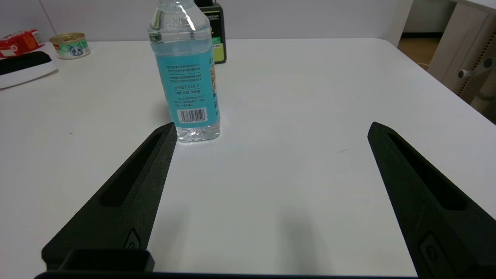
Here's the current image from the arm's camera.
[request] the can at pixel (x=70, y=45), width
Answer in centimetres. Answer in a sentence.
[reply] The width of the can at pixel (x=70, y=45) is 6 centimetres.
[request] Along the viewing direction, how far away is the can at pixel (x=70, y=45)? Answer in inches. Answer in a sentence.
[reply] From the lens, the can at pixel (x=70, y=45) is about 21 inches away.
